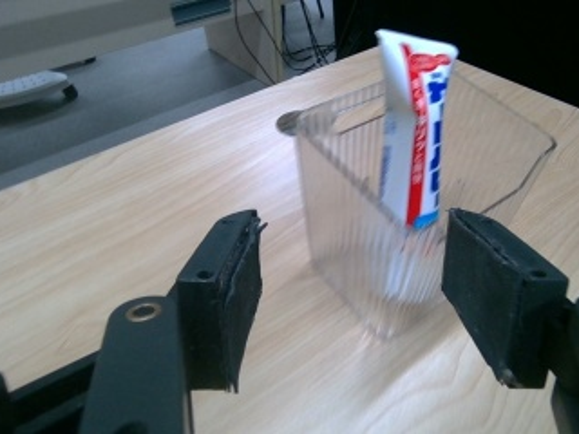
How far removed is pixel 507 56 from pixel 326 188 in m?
0.919

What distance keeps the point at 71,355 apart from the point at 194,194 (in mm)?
148

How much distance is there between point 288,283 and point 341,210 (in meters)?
0.091

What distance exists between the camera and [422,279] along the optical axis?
0.194 meters

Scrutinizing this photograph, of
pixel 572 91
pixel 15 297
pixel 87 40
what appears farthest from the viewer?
pixel 87 40

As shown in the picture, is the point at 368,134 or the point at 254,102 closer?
the point at 368,134

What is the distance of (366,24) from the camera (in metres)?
1.184

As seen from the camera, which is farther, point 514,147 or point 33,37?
point 33,37

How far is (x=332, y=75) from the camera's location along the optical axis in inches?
18.65

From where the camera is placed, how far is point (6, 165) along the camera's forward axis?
4.477 feet

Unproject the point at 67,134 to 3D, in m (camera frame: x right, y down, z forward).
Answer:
(-0.805, -0.300, 1.473)

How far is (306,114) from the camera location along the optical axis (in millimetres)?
202

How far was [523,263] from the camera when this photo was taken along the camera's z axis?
7.1 centimetres

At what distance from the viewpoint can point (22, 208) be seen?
0.334 metres

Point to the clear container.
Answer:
(400, 225)

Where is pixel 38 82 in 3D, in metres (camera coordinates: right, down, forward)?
(-0.944, -0.510, 1.533)

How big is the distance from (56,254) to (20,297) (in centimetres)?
3.8

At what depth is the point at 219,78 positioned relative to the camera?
5.667 feet
